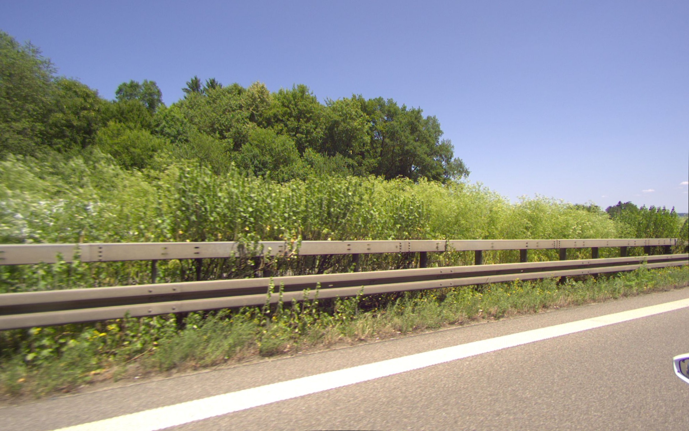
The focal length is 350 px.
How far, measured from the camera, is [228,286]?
3989mm

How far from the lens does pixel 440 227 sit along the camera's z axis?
675cm

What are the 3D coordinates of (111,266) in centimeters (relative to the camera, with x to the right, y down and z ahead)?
(-304, 60, 456)

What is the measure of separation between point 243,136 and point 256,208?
34539 mm

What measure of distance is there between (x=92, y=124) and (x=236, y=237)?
3765 cm

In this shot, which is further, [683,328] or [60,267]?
[683,328]

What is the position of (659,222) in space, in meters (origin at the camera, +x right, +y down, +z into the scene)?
(8.67, 0.13, 9.83)

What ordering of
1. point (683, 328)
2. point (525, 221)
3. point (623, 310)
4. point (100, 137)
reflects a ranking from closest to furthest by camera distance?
point (683, 328)
point (623, 310)
point (525, 221)
point (100, 137)

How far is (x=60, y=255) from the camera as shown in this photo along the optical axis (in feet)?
10.8

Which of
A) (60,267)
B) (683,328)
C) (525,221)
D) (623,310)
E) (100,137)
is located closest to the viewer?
(60,267)

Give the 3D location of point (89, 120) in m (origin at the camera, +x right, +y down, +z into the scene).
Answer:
(-24.32, -8.89, 33.39)

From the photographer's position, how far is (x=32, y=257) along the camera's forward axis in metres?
3.33

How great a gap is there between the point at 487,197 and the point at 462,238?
1.32 metres

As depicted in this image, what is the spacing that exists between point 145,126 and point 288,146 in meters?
14.5

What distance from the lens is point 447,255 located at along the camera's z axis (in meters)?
6.98

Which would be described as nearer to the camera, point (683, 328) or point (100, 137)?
point (683, 328)

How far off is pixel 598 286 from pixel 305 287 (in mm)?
6327

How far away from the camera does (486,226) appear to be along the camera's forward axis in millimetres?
8002

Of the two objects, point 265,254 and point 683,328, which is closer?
point 265,254

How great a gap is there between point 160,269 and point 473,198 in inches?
228

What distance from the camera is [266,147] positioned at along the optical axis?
107 feet

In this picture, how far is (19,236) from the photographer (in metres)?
4.49

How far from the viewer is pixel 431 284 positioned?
5485 mm
